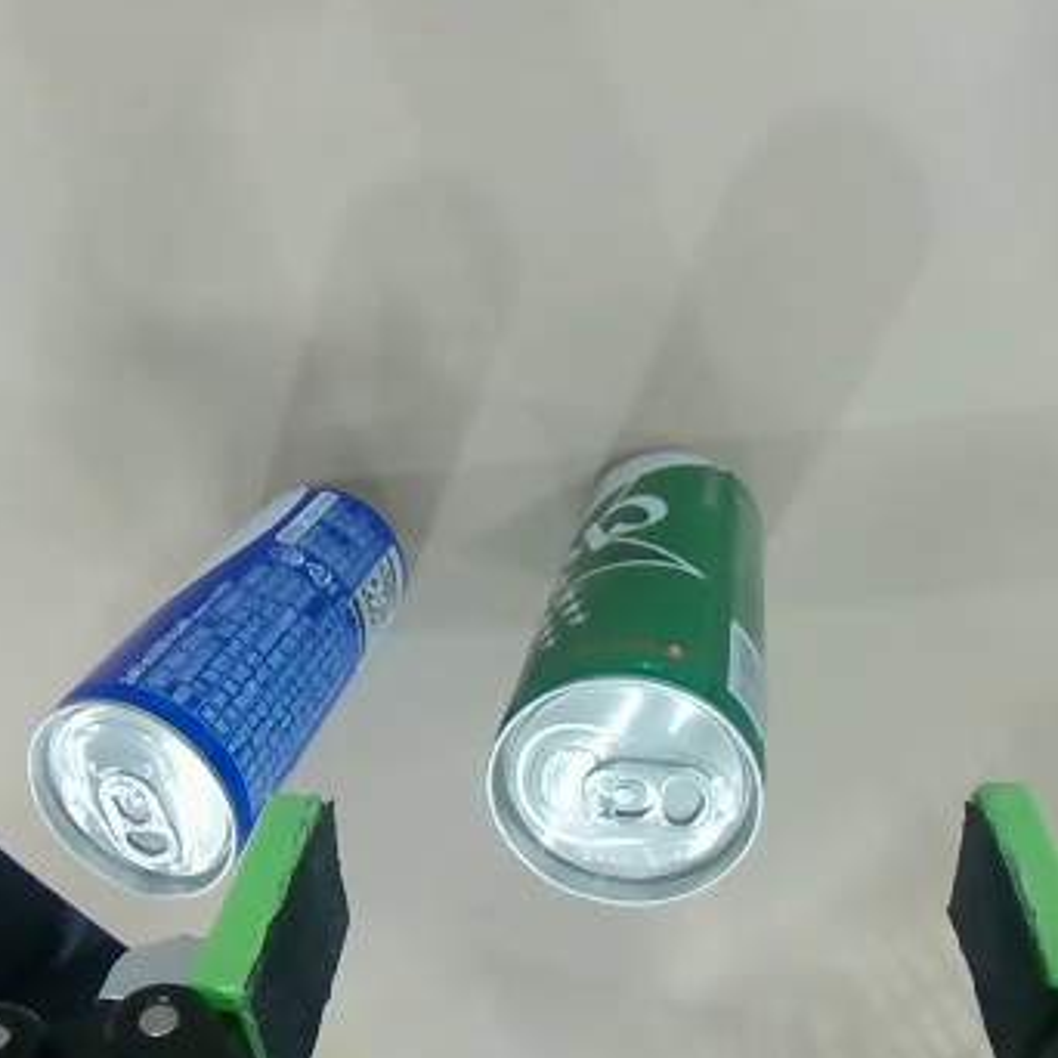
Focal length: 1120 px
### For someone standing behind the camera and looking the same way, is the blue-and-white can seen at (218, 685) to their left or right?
left

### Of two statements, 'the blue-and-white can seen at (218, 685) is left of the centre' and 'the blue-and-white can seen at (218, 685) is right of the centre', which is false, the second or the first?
the second

